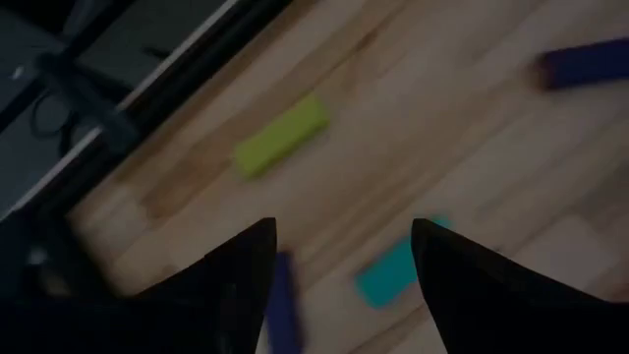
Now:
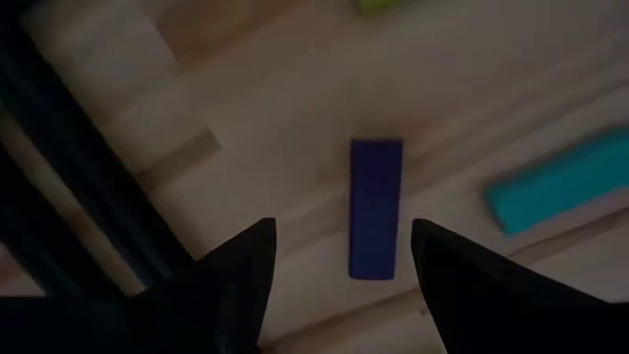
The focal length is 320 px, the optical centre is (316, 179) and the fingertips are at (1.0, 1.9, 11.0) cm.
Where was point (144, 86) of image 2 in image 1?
[132, 240]
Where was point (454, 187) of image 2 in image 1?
[334, 279]
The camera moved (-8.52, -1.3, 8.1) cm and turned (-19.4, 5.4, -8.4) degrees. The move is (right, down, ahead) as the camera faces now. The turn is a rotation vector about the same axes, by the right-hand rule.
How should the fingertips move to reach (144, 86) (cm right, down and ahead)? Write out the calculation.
Match in image 1: (132, 240)
Lens distortion: small
Without the rotation = (132, 240) rotated by (19.4, -5.4, 8.4) degrees = (88, 99)
Disparity in x = 88 − 144 = -56 px
Pixels from centre = 88 − 316 = -228 px
Depth = (focal length × move right − pixels from centre × move ahead) ÷ disparity = (320 × (-8.52) − (-228) × 8.1) ÷ (-56) = (-2726.4 − (-1846.8)) ÷ (-56) = -879.6 ÷ (-56) = 15.7 cm
Right of the camera ≈ -8.5 cm
Down from the camera ≈ -4.7 cm
From the fingertips = (right, down, depth) − fingertips = (-8.5, -4.7, 15.7) − (1.0, 1.9, 11.0) = (-9.5, -6.6, 4.7) cm
Between the fingers? no
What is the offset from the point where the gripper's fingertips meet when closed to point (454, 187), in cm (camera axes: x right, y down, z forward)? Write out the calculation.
Match in image 1: (334, 279)
Lens distortion: small
Without the rotation = (334, 279) rotated by (19.4, -5.4, 8.4) degrees = (297, 167)
Disparity in x = 297 − 454 = -157 px
Pixels from centre = 297 − 316 = -19 px
Depth = (focal length × move right − pixels from centre × move ahead) ÷ disparity = (320 × (-8.52) − (-19) × 8.1) ÷ (-157) = (-2726.4 − (-153.9)) ÷ (-157) = -2572.5 ÷ (-157) = 16.4 cm
Right of the camera = (x − centre x) × depth ÷ focal length = (454 − 316) × 16.4 ÷ 320 = 7.1 cm
Down from the camera = (y − centre y) × depth ÷ focal length = (187 − 179) × 16.4 ÷ 320 = 0.4 cm
From the fingertips = (right, down, depth) − fingertips = (7.1, 0.4, 16.4) − (1.0, 1.9, 11.0) = (6.1, -1.5, 5.4) cm
Between the fingers? no
